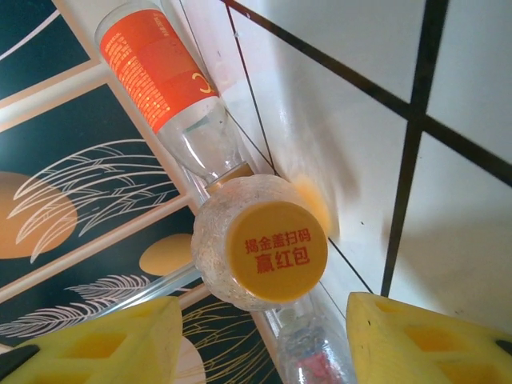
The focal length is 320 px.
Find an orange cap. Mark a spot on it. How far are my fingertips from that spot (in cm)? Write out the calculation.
Where the fingertips would meet: at (262, 311), depth ~ 9.3 cm
Orange cap: at (276, 242), depth ~ 9.0 cm
Forward = object depth - fingertip depth = 9.0 - 9.3 = -0.3 cm
Right of the fingertips ~ 0.4 cm
Down from the fingertips ~ -2.1 cm
Distance = sqrt(forward**2 + right**2 + down**2) = sqrt((-0.3)**2 + 0.4**2 + (-2.1)**2) = 2.2 cm
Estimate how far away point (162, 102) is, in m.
0.22
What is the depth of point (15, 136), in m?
0.53
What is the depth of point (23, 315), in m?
0.80
